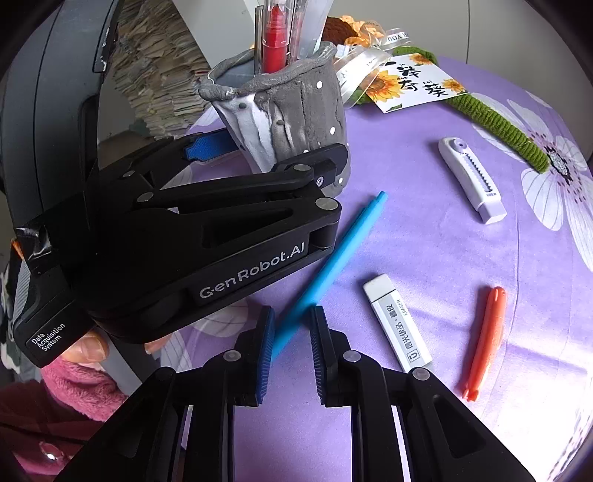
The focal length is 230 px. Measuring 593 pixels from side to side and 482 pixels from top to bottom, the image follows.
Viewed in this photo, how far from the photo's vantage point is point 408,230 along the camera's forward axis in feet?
0.440

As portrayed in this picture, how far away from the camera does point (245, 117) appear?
0.089 meters

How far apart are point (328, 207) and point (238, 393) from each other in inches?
2.60

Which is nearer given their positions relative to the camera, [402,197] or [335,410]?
[335,410]

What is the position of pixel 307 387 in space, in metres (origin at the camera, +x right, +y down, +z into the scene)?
(0.007, 0.076, 0.114)

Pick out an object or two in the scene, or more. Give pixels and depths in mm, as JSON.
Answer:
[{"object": "blue pen", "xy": [333, 267], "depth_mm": 132}, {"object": "purple floral cloth", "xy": [426, 241], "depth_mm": 128}]

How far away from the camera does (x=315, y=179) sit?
0.314 ft

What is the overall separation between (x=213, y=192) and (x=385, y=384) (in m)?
0.087

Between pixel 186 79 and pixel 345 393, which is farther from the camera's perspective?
pixel 186 79

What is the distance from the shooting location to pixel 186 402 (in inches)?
2.23

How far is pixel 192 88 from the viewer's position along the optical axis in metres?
0.771

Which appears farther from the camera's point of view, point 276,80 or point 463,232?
point 463,232

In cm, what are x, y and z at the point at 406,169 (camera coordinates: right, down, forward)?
(8.6, -6.4, 15.2)

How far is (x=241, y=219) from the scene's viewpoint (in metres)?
0.064

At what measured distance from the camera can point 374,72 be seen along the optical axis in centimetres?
15.4

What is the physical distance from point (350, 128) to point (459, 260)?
5.72 inches

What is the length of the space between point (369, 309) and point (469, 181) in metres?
0.116

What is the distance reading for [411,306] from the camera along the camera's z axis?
0.116 meters
